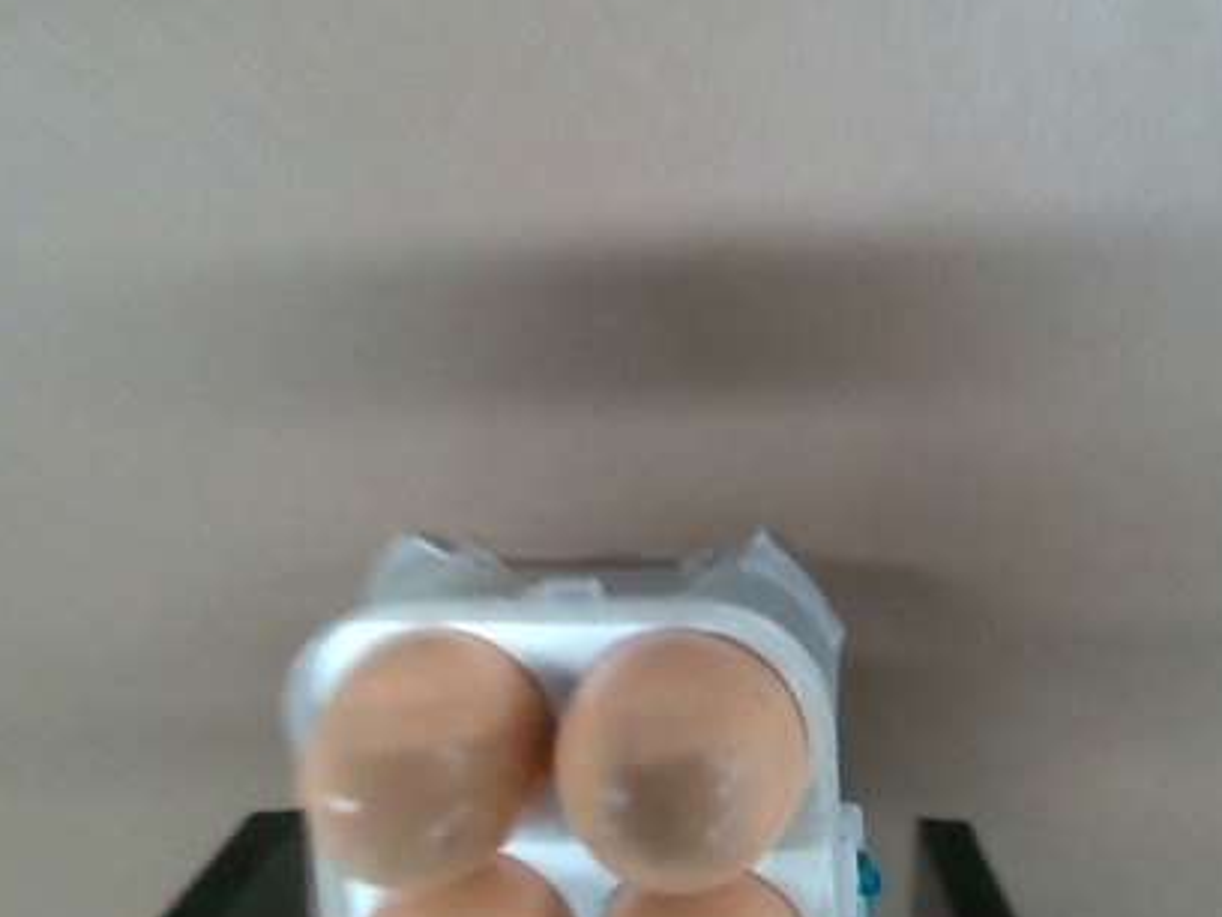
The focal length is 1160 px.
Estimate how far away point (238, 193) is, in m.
0.229
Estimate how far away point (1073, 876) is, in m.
0.230
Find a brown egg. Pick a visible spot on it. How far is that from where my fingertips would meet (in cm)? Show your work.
Where the fingertips would meet: pixel (620, 855), depth ≈ 16.4 cm
Brown egg: pixel (684, 744), depth ≈ 18.4 cm
Forward = object depth - fingertip depth = 18.4 - 16.4 = 2.0 cm
Right of the fingertips ≈ 0.9 cm
Down from the fingertips ≈ -1.0 cm
Total distance = √(forward² + right² + down²) = √(2.0² + 0.9² + (-1.0)²) = 2.4 cm
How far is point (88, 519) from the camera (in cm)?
25.3
